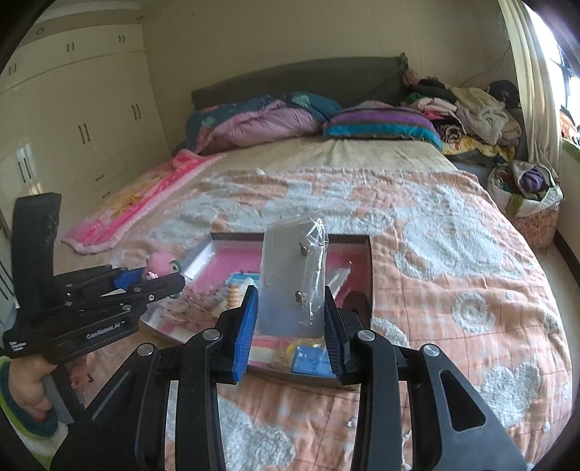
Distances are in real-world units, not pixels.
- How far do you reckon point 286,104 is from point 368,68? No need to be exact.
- ~96 centimeters
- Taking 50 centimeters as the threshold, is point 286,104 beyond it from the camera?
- Yes
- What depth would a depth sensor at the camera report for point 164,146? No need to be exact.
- ~245 centimeters
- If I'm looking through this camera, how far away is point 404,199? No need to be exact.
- ~47 centimeters
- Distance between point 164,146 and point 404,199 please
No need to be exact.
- ~298 centimeters
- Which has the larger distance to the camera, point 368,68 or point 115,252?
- Point 368,68
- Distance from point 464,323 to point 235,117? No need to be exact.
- ~138 centimeters
